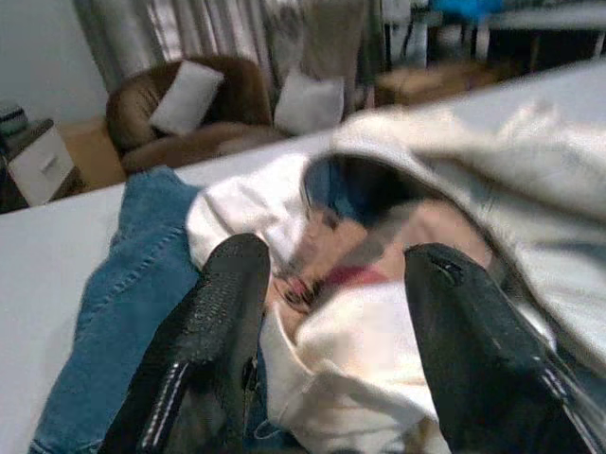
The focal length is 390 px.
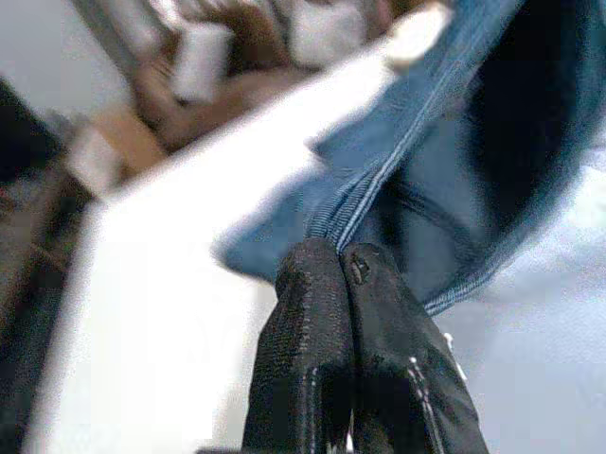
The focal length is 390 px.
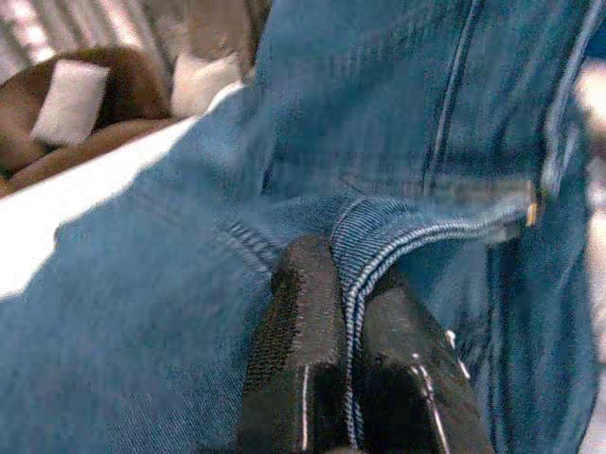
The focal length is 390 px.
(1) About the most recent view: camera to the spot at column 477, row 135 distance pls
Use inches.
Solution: about 4.3 inches
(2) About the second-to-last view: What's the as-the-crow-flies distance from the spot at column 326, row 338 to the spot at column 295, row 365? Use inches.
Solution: about 0.3 inches
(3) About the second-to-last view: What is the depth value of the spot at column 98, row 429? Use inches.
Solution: about 11.8 inches
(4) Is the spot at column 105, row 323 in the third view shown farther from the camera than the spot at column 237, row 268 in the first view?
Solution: yes
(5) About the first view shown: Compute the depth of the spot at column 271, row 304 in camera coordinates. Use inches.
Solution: about 7.0 inches
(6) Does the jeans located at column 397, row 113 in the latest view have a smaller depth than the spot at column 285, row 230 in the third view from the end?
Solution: yes
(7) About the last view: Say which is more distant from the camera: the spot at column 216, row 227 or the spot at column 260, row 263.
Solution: the spot at column 216, row 227
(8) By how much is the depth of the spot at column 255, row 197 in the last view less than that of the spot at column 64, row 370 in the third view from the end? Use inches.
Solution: 2.8 inches
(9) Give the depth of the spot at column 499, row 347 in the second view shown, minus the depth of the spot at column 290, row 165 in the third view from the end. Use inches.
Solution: -4.4 inches
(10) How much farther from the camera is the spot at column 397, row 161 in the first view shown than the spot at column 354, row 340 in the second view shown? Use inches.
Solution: 6.3 inches
